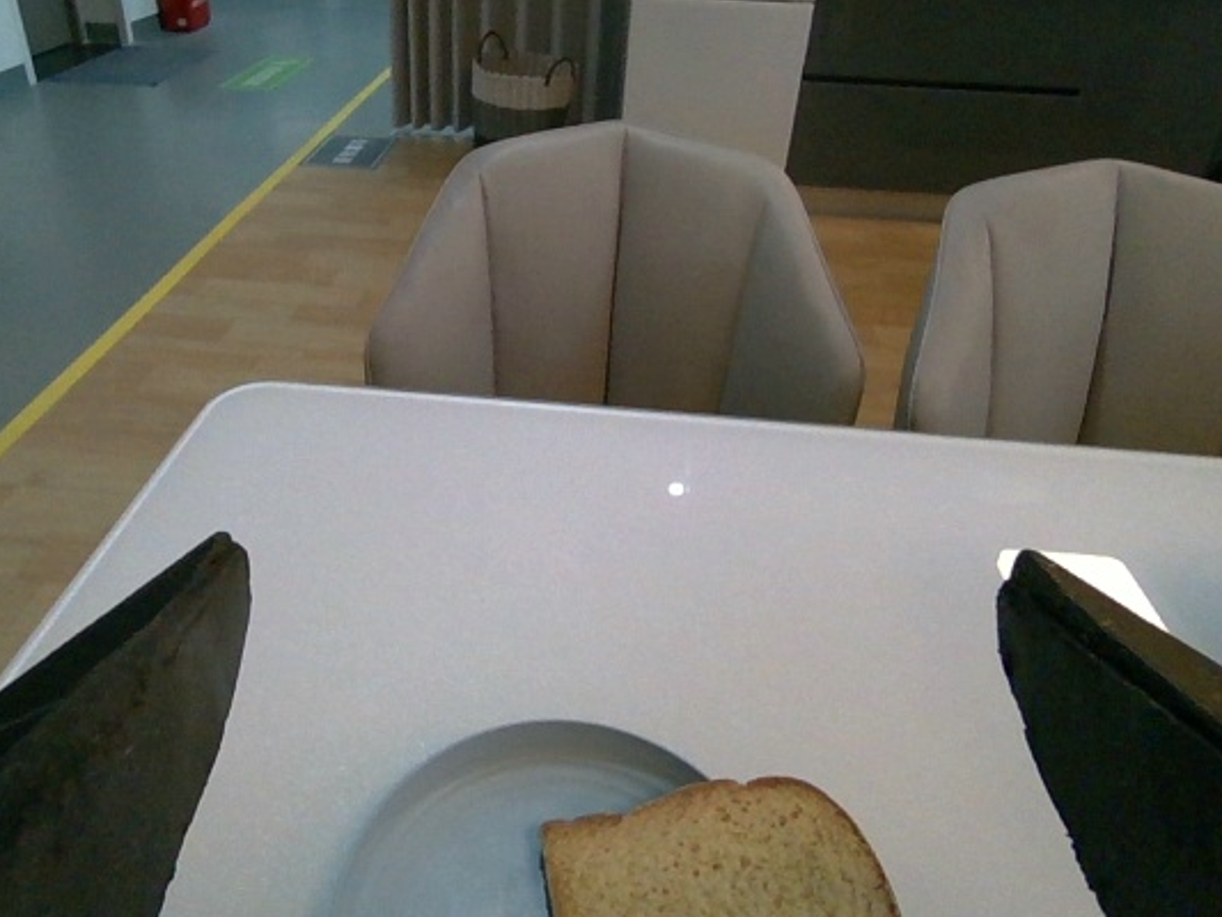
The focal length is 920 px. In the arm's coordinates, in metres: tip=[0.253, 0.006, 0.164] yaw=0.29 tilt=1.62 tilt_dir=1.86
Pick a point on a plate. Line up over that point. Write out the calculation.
Plate: at (468, 824)
Spot straight below the gripper: below the picture
Offset right in the picture ≈ -0.030 m
Offset up in the picture ≈ 0.219 m
Picture right, in the arm's axes = (cos(yaw), sin(yaw)) = (cos(0.29), sin(0.29)) = (0.958, 0.286)
Picture up, in the arm's axes = (-sin(yaw), cos(yaw)) = (-0.286, 0.958)
Move = offset right · picture right + offset up · picture up = -0.030 · (0.958, 0.286) + 0.219 · (-0.286, 0.958) = (-0.091, 0.201) m
Goal = tip + move = (0.253, 0.006) + (-0.091, 0.201) = (0.162, 0.207) m
Distance to move = √((-0.091)² + 0.201²) = 0.221 m
Lined up before the move (within 0.02 m)? 0.221 ≥ 0.02, so no
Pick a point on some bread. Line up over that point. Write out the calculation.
Bread: at (721, 863)
Spot straight below the gripper: below the picture
Offset right in the picture ≈ 0.083 m
Offset up in the picture ≈ 0.176 m
Picture right, in the arm's axes = (cos(yaw), sin(yaw)) = (cos(0.29), sin(0.29)) = (0.958, 0.286)
Picture up, in the arm's axes = (-sin(yaw), cos(yaw)) = (-0.286, 0.958)
Move = offset right · picture right + offset up · picture up = 0.083 · (0.958, 0.286) + 0.176 · (-0.286, 0.958) = (0.029, 0.192) m
Goal = tip + move = (0.253, 0.006) + (0.029, 0.192) = (0.282, 0.198) m
Distance to move = √(0.029² + 0.192²) = 0.194 m
Lined up before the move (within 0.02 m)? 0.194 ≥ 0.02, so no
